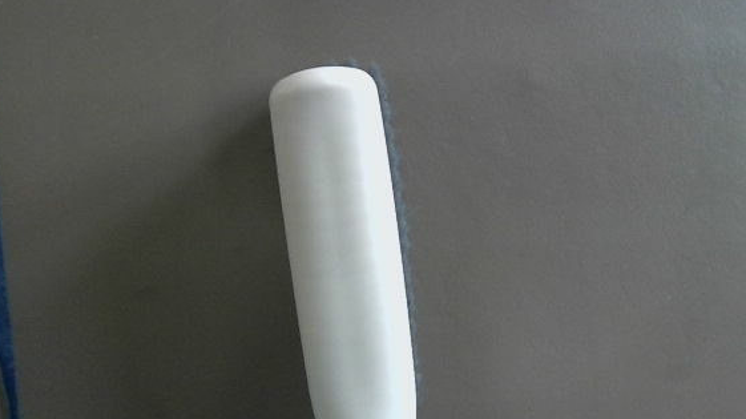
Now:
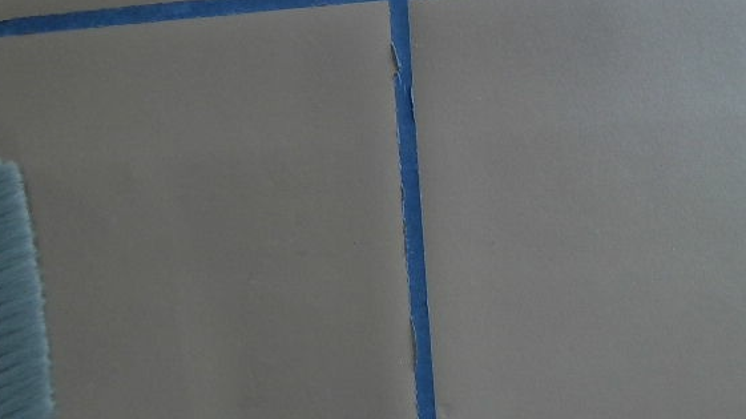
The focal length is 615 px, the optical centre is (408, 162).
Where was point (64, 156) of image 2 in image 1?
[436, 57]
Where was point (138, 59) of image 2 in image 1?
out of view
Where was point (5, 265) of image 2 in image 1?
hidden
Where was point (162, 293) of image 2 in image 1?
[565, 232]
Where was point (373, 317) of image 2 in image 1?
out of view
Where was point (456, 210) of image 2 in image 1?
out of view
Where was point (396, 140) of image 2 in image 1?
out of view
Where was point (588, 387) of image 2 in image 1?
out of view
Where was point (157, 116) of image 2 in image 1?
[564, 4]
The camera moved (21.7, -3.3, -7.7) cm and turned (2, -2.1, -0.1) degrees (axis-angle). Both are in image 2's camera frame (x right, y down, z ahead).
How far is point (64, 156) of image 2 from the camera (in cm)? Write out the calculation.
In image 1: (436, 57)
Lens distortion: small
Corrected for the turn = (436, 57) rotated by (-2, 2.1, 0.1) degrees = (459, 79)
Shift in x = 459 − 64 = 395 px
Pixels from centre = 459 − 408 = 51 px
Depth = (focal length × move right − pixels from centre × move ahead) / shift = (615 × 21.7 − 51 × (-7.7)) / 395 = (13345.5 − (-392.7)) / 395 = 13738.2 / 395 = 34.8 cm
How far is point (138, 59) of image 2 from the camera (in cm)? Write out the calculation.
In image 1: out of view, so can't triangulate
Depth by eye ≈ 34.3 cm
